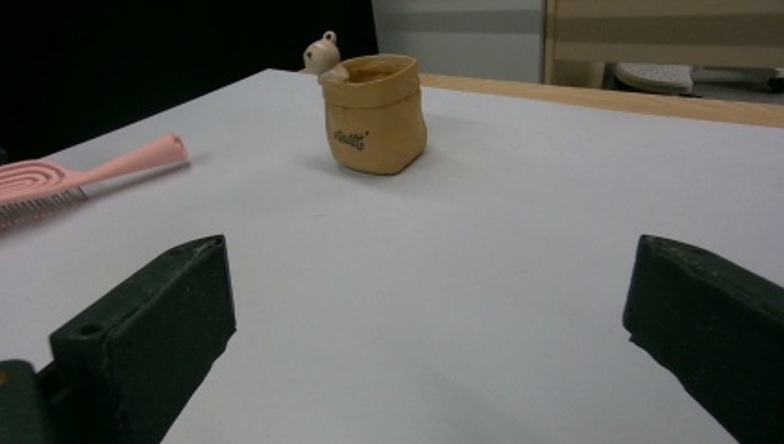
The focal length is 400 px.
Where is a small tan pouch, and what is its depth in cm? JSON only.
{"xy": [372, 113], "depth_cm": 29.5}
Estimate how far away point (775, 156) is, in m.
0.262
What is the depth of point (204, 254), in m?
0.079
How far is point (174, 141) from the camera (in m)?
0.398
